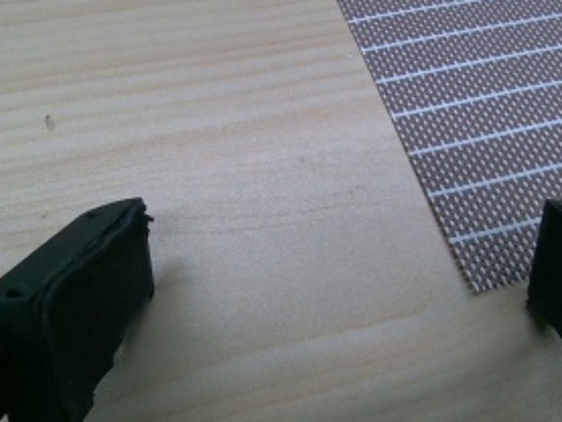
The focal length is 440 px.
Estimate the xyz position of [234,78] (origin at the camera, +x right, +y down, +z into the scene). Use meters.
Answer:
(-0.013, -0.039, 0.128)

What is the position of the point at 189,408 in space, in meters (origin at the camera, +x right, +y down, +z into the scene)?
(-0.018, 0.040, 0.090)

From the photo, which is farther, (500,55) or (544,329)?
(500,55)

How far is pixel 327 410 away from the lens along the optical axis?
0.089m

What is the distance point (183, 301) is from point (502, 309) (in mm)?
71

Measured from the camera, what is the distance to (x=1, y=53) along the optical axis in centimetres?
13.6

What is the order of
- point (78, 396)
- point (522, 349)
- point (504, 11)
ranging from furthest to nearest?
point (504, 11) → point (522, 349) → point (78, 396)

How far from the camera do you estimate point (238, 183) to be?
0.369ft

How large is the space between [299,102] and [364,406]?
7.9 centimetres

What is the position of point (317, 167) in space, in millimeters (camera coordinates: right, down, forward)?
(10, -11, 113)

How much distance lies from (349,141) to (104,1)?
9.6 centimetres

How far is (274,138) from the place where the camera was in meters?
0.118

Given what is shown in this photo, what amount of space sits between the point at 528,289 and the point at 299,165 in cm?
6.1

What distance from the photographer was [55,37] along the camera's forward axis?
0.454 ft

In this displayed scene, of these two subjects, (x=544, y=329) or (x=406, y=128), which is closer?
(x=544, y=329)

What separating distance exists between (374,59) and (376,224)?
0.053m

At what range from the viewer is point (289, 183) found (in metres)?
0.112

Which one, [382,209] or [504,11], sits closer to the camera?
[382,209]

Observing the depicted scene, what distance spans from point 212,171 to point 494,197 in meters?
0.072

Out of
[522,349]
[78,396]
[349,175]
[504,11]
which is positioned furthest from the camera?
[504,11]

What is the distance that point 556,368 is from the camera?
0.294ft

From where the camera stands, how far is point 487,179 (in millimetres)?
109

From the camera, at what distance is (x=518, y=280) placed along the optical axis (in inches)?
3.86
